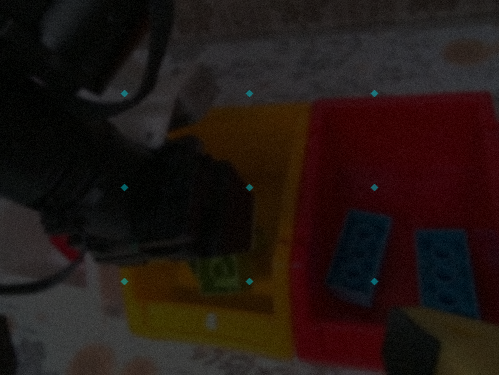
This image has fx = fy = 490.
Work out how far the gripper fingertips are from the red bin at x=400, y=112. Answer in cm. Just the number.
30.0

